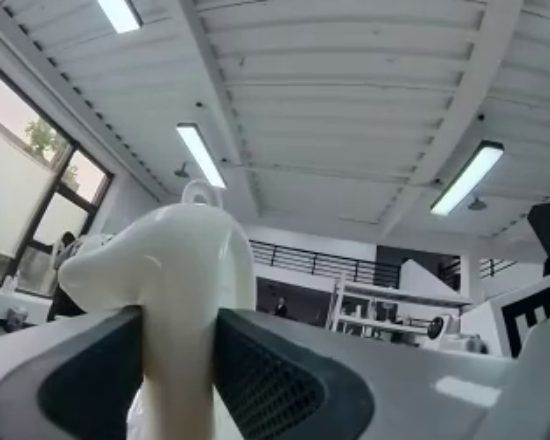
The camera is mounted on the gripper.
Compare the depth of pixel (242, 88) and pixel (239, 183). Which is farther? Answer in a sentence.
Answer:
Pixel (239, 183) is further.
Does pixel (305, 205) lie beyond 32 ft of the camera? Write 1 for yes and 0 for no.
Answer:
0
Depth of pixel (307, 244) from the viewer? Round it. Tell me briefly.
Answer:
31 ft from the camera.
